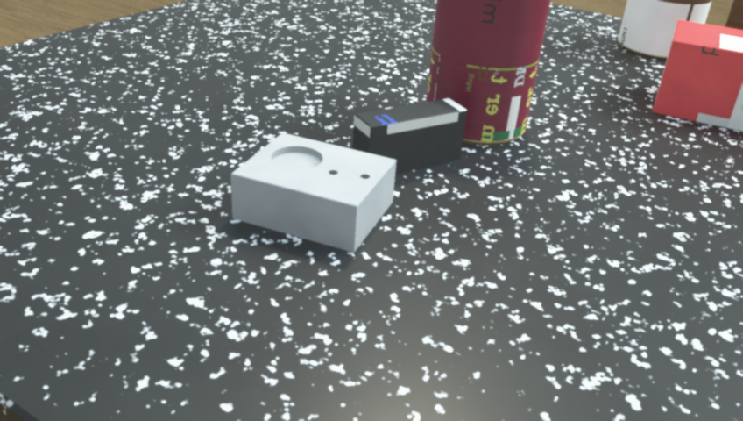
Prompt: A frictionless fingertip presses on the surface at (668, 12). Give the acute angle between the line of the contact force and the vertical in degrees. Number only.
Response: 90

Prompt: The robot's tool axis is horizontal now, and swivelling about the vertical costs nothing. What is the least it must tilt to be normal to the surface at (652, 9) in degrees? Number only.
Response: 0

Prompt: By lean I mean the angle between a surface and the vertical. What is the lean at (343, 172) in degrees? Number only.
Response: 90

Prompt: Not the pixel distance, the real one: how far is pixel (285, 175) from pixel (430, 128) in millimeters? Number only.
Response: 110

